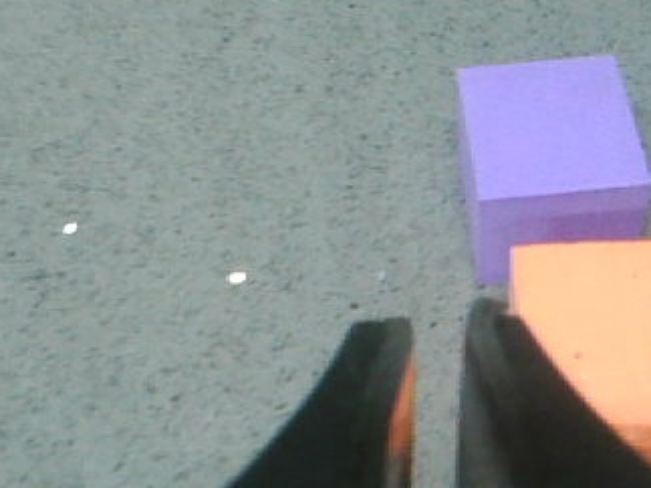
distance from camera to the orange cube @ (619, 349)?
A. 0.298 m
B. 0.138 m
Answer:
A. 0.298 m
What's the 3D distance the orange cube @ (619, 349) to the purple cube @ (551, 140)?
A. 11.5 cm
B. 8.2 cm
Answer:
B. 8.2 cm
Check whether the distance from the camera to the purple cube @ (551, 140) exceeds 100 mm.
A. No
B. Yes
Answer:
B. Yes
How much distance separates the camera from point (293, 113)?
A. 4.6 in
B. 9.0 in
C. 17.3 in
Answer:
C. 17.3 in
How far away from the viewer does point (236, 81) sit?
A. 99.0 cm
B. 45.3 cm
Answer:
B. 45.3 cm
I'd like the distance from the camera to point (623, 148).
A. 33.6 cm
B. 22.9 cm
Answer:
A. 33.6 cm
